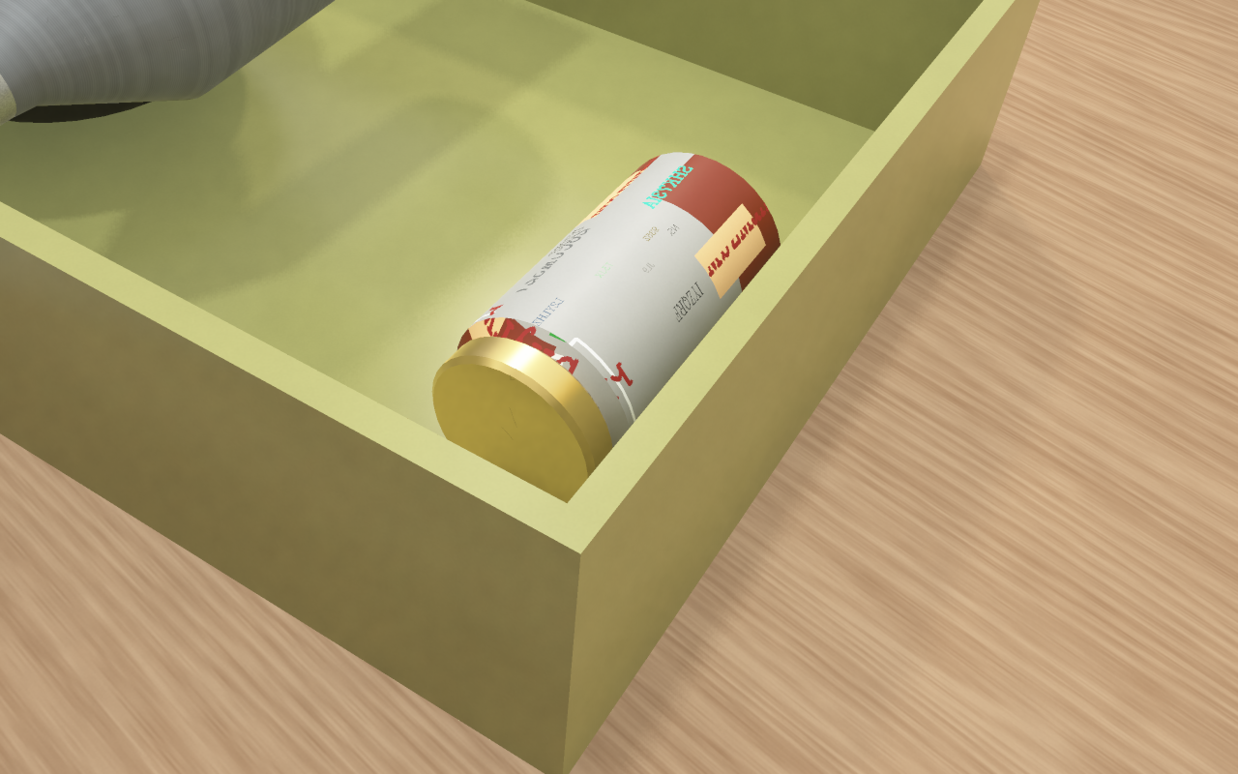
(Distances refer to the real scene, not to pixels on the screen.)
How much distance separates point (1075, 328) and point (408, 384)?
0.966ft

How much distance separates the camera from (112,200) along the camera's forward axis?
1.711 ft

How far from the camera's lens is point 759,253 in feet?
1.46

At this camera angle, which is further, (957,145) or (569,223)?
(569,223)

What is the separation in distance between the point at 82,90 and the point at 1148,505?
420 mm

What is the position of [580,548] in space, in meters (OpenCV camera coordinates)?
(-0.009, 0.037, 0.265)

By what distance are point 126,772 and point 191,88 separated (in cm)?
23.9

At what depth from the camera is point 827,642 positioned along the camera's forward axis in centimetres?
39.1

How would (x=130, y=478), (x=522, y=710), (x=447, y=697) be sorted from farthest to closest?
(x=130, y=478) → (x=447, y=697) → (x=522, y=710)

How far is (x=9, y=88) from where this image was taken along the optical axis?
375 mm

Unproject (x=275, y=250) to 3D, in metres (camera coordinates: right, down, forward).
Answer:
(-0.152, -0.060, 0.506)

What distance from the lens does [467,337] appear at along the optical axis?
1.309 ft

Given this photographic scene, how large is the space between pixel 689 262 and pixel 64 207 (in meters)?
0.29

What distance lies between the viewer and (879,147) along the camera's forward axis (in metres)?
0.39

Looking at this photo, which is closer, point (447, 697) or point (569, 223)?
point (447, 697)

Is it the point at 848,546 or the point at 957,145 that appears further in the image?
the point at 957,145

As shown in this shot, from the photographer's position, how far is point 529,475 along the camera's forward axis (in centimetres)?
39.8

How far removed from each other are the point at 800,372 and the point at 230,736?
22.1 cm

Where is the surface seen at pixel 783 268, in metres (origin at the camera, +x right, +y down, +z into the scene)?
(0.049, -0.035, 0.340)

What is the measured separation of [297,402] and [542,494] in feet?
0.23

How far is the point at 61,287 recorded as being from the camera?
1.061 feet

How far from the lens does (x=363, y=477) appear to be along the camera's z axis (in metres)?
0.30

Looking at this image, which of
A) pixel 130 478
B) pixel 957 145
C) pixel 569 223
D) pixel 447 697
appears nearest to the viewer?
pixel 447 697
